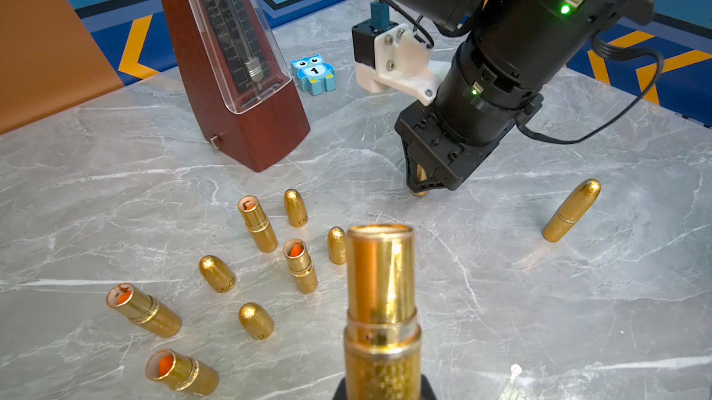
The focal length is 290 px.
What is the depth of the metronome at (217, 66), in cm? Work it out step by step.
Real size ≈ 10.2 cm
Edges: (183, 81), (274, 42)
Size in pixels = √((274 - 183)² + (81 - 42)²) = 99 px
Depth = focal length × real size / size in pixels = 290 × 10.2 / 99 = 29.9 cm
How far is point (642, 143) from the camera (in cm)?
39.0
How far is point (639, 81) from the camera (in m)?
0.50
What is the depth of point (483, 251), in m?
0.29
